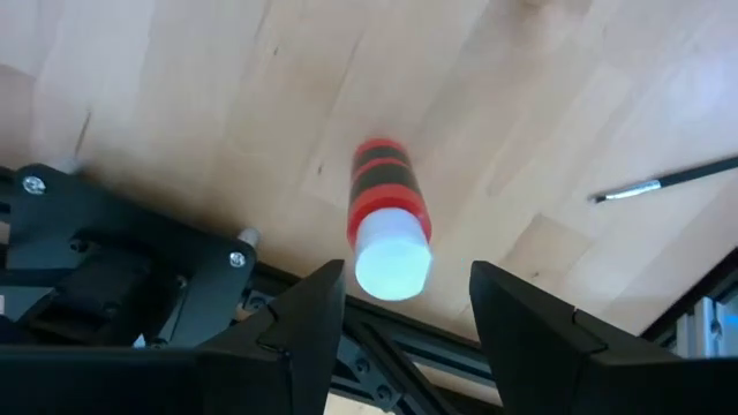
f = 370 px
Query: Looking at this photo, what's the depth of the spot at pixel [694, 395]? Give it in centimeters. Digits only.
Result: 4.0
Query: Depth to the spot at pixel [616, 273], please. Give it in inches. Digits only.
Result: 10.1
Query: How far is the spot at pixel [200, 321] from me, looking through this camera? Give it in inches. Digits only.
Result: 8.9
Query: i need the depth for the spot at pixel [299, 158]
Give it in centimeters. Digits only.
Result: 21.1
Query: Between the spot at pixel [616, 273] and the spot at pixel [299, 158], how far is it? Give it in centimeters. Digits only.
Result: 22.7
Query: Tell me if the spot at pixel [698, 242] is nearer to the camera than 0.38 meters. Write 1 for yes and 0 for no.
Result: 1
